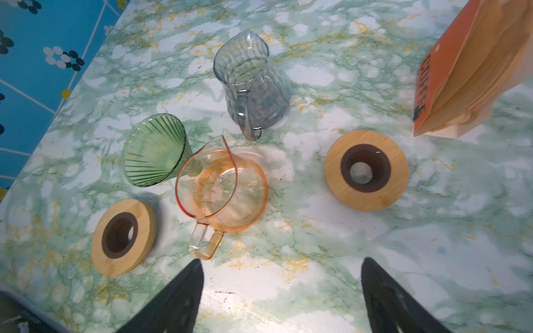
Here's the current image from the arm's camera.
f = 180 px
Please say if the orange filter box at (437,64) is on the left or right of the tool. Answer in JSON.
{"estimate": "right"}
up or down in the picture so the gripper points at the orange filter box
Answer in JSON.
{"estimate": "up"}
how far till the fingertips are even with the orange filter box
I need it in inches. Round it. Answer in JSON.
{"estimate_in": 8}
